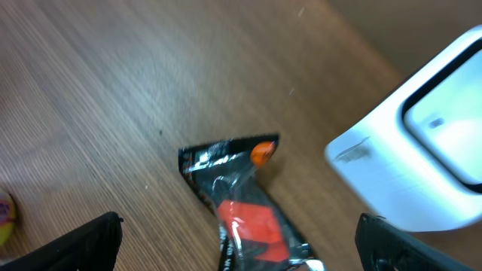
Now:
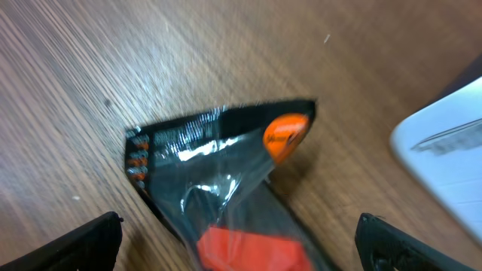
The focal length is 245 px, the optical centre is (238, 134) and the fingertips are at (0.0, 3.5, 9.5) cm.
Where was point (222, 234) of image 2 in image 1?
[230, 202]
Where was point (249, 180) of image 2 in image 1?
[244, 176]
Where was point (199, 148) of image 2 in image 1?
[219, 159]
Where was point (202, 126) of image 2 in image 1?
[220, 148]
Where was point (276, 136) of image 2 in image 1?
[257, 154]
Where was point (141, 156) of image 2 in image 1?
[188, 163]
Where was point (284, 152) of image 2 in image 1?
[261, 162]
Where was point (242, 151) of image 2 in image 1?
[240, 161]
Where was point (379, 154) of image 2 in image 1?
[319, 162]
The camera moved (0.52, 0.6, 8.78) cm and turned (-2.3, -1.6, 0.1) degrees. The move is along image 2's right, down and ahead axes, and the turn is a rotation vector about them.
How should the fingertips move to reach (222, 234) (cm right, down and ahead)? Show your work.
Same point in image 1: (230, 202)
Lens distortion: small
With the camera's turn undone = (230, 202) rotated by (2.3, 1.6, -0.1) degrees = (237, 191)
Disparity in y = 191 - 234 = -43 px
Pixels from centre = 191 - 134 = 57 px
Depth = (focal length * move down - pixels from centre * move ahead) / disparity = (245 * 0.6 - 57 * 8.78) / (-43) = (147 - 500.46) / (-43) = -353.46 / (-43) = 8.2 cm
Right of the camera = (x - centre x) * depth / focal length = (222 - 238) * 8.2 / 245 = -0.5 cm
Down from the camera = (y - centre y) * depth / focal length = (234 - 134) * 8.2 / 245 = 3.3 cm
Offset = (right, down, depth) - fingertips = (-0.5, 3.3, 8.2) - (0.0, 3.5, 9.5) = (-0.5, -0.2, -1.3) cm
Is that point where the fingertips would close? yes
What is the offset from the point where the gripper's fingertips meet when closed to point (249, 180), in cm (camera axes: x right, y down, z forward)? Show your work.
Same point in image 1: (244, 176)
Lens distortion: small
With the camera's turn undone = (244, 176) rotated by (2.3, 1.6, -0.1) degrees = (251, 166)
Disparity in y = 166 - 180 = -14 px
Pixels from centre = 166 - 134 = 32 px
Depth = (focal length * move down - pixels from centre * move ahead) / disparity = (245 * 0.6 - 32 * 8.78) / (-14) = (147 - 280.96) / (-14) = -133.96 / (-14) = 9.6 cm
Right of the camera = (x - centre x) * depth / focal length = (249 - 238) * 9.6 / 245 = 0.4 cm
Down from the camera = (y - centre y) * depth / focal length = (180 - 134) * 9.6 / 245 = 1.8 cm
Offset = (right, down, depth) - fingertips = (0.4, 1.8, 9.6) - (0.0, 3.5, 9.5) = (0.4, -1.7, 0.1) cm
Is that point where the fingertips would close? maybe
